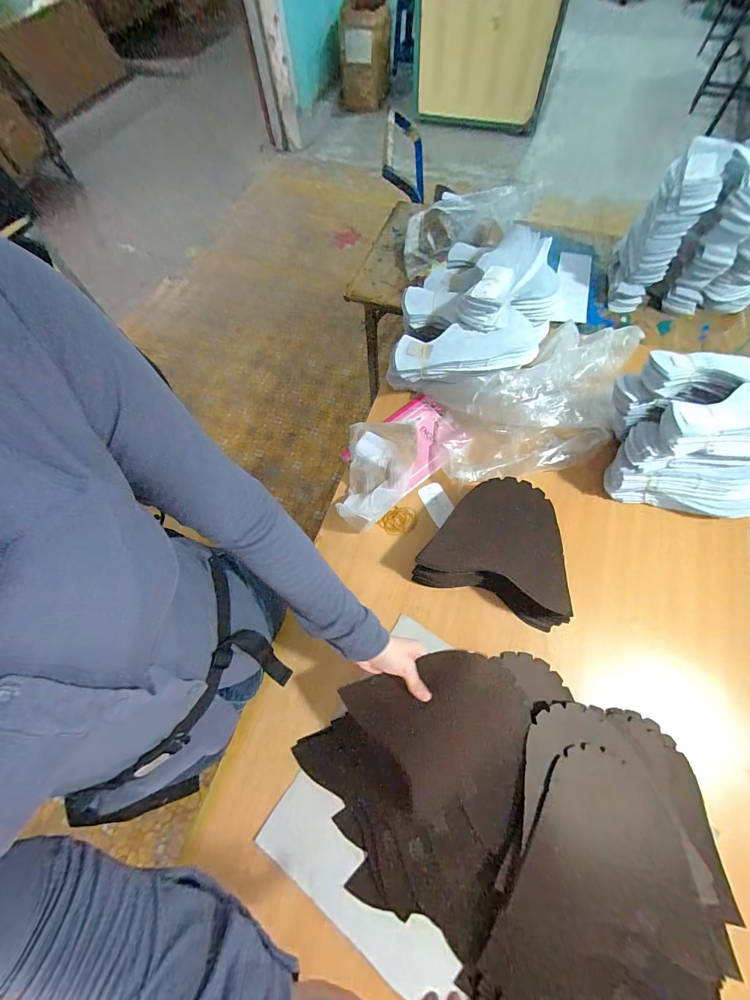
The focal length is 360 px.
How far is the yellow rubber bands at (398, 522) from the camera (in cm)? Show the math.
Edge pixels: (378, 521), (417, 521)
Real size ≈ 8.0 cm
Size in pixels = 417 − 378 = 39 px
Depth = focal length × real size / size in pixels = 360 × 8.0 / 39 = 73.8 cm
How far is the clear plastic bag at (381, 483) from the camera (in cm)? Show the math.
Edge pixels: (381, 422), (361, 530)
Real size ≈ 22.8 cm
Size in pixels = √((381 − 361)² + (530 − 422)²) = 110 px
Depth = focal length × real size / size in pixels = 360 × 22.8 / 110 = 74.6 cm
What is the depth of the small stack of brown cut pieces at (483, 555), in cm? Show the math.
Edge pixels: (416, 555), (572, 614)
Real size ≈ 30.5 cm
Size in pixels = √((572 − 416)² + (614 − 555)²) = 167 px
Depth = focal length × real size / size in pixels = 360 × 30.5 / 167 = 65.7 cm
